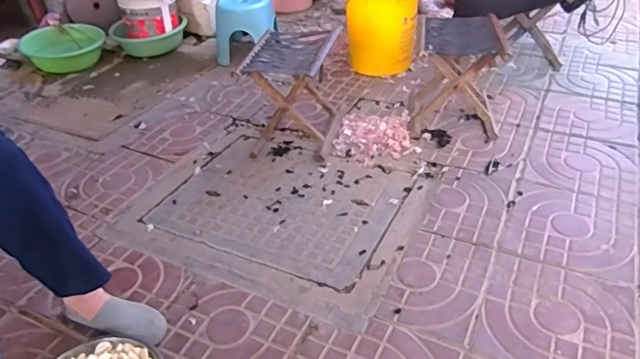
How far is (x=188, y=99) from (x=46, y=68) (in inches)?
28.79

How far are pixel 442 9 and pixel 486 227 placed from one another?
1.652 metres

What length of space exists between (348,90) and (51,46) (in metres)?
1.290

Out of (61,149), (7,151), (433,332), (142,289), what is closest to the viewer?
(7,151)

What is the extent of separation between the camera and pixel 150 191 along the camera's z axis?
4.742 ft

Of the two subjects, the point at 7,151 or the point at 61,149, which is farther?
the point at 61,149

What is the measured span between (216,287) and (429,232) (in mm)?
542

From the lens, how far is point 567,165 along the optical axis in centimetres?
146.4

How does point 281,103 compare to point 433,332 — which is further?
point 281,103

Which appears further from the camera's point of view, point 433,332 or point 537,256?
point 537,256

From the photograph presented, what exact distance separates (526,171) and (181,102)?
1224 millimetres

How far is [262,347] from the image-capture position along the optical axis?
100.3 centimetres

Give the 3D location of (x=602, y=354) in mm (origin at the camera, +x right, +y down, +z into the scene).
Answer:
(560, 346, 952)

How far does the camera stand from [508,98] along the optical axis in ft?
5.966

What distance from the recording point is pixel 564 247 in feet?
3.885

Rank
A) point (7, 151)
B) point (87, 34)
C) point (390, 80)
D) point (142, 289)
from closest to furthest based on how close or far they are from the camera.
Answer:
point (7, 151) → point (142, 289) → point (390, 80) → point (87, 34)

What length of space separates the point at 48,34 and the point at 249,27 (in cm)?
86.6

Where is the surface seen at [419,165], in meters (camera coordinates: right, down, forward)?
(0.304, -0.042, 1.506)

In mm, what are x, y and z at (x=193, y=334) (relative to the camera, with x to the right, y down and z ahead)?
(-264, 325, 1031)

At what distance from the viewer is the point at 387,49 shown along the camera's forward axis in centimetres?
193.8

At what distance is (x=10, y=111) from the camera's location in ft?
6.198

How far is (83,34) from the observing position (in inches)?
86.71

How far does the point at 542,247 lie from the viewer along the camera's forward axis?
119.2cm
